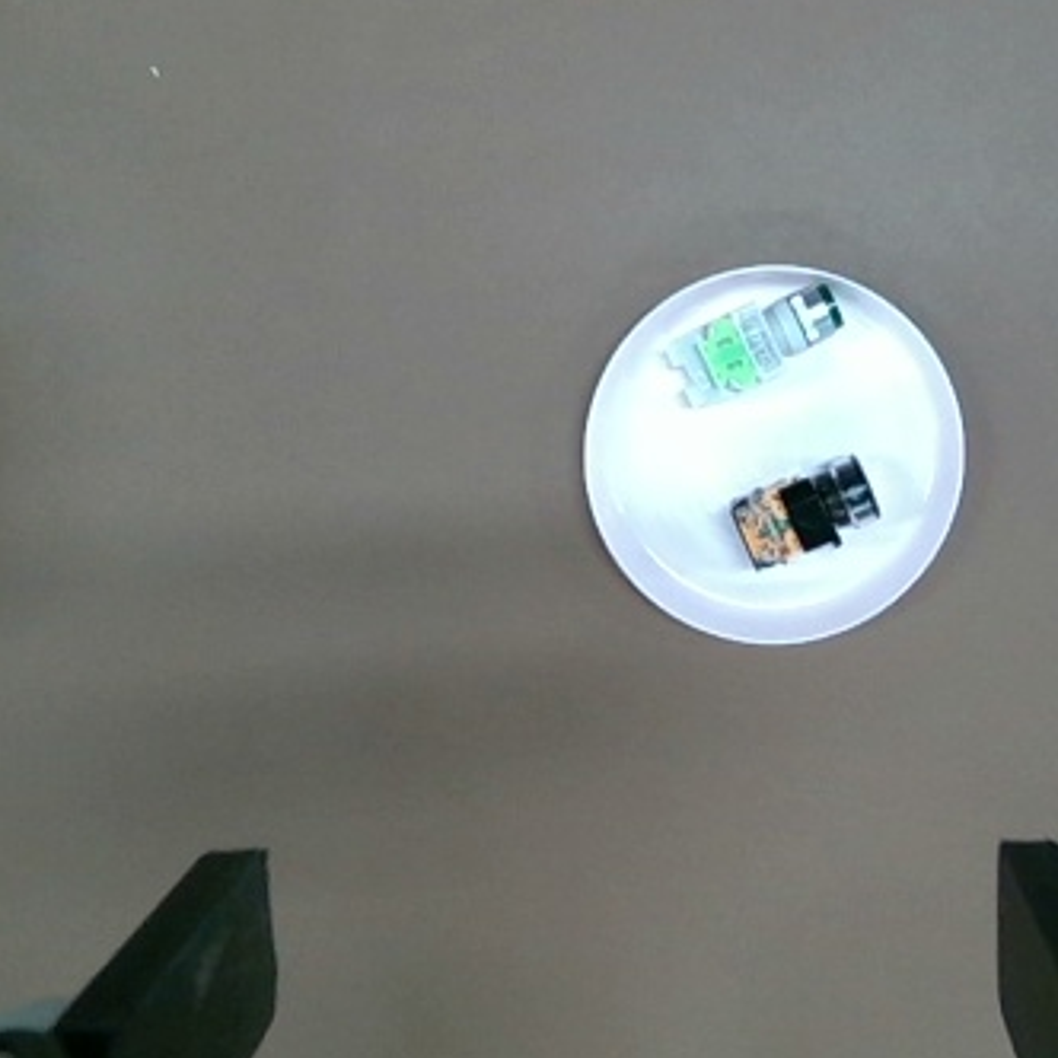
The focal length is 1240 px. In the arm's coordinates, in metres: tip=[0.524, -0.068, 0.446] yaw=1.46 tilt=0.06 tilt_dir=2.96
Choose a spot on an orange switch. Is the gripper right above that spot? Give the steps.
Orange switch: pixel (798, 508)
Where the gripper would land: (680, 487)
Error right in the picture ≈ 0.056 m
Error up in the picture ≈ -0.008 m
Picture right, in the arm's axes = (cos(yaw), sin(yaw)) = (cos(1.46), sin(1.46)) = (0.111, 0.994)
Picture up, in the arm's axes = (-sin(yaw), cos(yaw)) = (-0.994, 0.111)
Move = error right · picture right + error up · picture up = 0.056 · (0.111, 0.994) + (-0.008) · (-0.994, 0.111) = (0.014, 0.055) m
New position = tip + move = (0.524, -0.068) + (0.014, 0.055) = (0.538, -0.013) m
Distance to move = √(0.014² + 0.055²) = 0.057 m
Lined up (within 0.02 m)? 0.057 ≥ 0.02, so no
